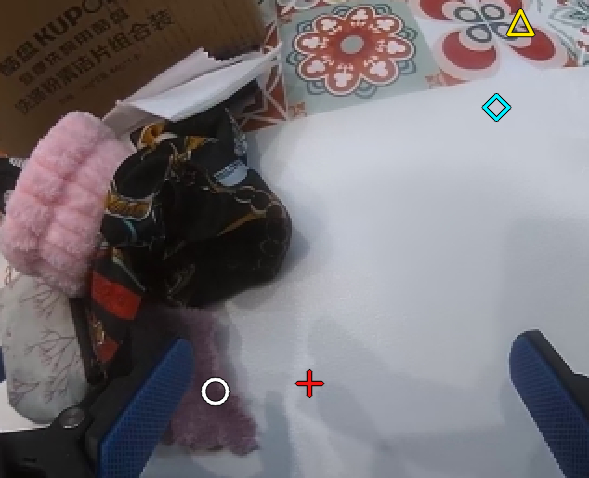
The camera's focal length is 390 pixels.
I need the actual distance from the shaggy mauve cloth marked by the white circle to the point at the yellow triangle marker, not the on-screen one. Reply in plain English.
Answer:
Straight-line distance, the shaggy mauve cloth marked by the white circle to the point at the yellow triangle marker: 28.4 centimeters.
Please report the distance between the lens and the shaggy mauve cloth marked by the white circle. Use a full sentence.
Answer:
The shaggy mauve cloth marked by the white circle sits 16.5 centimeters from the camera.
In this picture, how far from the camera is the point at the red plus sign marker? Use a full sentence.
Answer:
As far as I can tell, the point at the red plus sign marker is 16.5 centimeters from the camera.
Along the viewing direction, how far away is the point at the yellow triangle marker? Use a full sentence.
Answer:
The scene depth at the point at the yellow triangle marker is 19.4 centimeters.
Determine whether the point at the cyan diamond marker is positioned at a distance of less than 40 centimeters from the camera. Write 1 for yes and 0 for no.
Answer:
1
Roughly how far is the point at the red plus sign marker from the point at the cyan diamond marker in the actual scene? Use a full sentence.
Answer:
The real-world distance between the point at the red plus sign marker and the point at the cyan diamond marker is approximately 17.3 centimeters.
